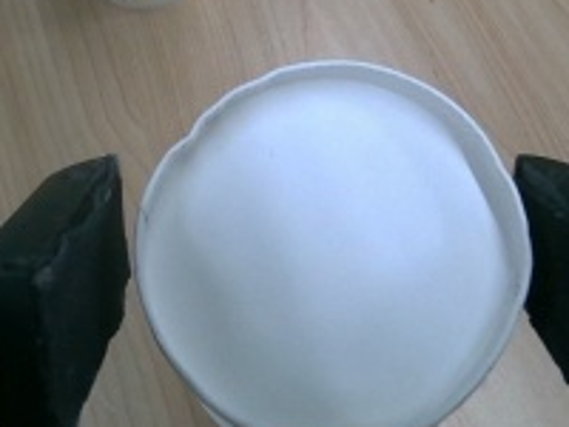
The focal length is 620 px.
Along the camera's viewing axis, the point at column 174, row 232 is 84mm out.
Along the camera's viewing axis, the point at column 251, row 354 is 79mm out.
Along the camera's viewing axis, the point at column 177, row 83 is 288mm out.
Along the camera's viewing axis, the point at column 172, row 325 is 81mm out.
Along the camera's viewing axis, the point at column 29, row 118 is 286mm out.
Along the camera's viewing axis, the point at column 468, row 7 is 293mm out.
